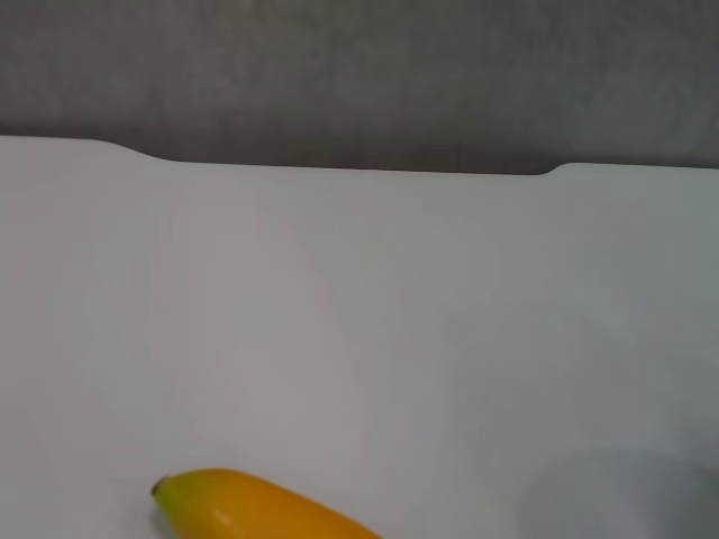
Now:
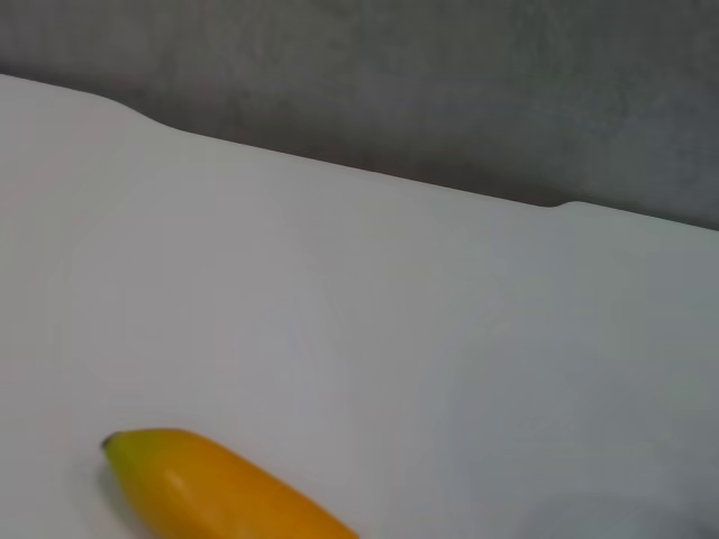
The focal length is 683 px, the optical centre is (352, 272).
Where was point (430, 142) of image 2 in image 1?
[418, 130]
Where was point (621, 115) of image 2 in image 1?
[601, 76]
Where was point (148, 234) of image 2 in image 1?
[163, 273]
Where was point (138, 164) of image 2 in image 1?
[143, 204]
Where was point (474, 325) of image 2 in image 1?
[480, 311]
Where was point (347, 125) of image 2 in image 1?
[335, 127]
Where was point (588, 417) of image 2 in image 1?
[596, 386]
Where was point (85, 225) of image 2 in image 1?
[104, 275]
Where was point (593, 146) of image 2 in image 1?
[577, 109]
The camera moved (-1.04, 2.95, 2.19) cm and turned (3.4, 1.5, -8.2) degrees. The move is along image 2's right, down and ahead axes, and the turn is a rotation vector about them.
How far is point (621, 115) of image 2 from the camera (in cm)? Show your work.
Same point in image 1: (601, 76)
Lens distortion: small
Corrected for the turn = (601, 76) rotated by (-3.4, -1.5, 8.2) degrees = (600, 156)
Parallax in y = 156 - 115 = 41 px
Pixels from centre = 156 - 272 = -116 px
Depth = (focal length * move down - pixels from centre * move ahead) / parallax = (683 * 2.95 - (-116) * 2.19) / 41 = (2014.85 - (-254.04)) / 41 = 2268.89 / 41 = 55.3 cm
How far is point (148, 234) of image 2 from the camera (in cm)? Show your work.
Same point in image 1: (163, 273)
Lens distortion: small
Corrected for the turn = (163, 273) rotated by (-3.4, -1.5, 8.2) degrees = (142, 285)
Parallax in y = 285 - 234 = 51 px
Pixels from centre = 285 - 272 = 13 px
Depth = (focal length * move down - pixels from centre * move ahead) / parallax = (683 * 2.95 - 13 * 2.19) / 51 = (2014.85 - 28.47) / 51 = 1986.38 / 51 = 38.9 cm
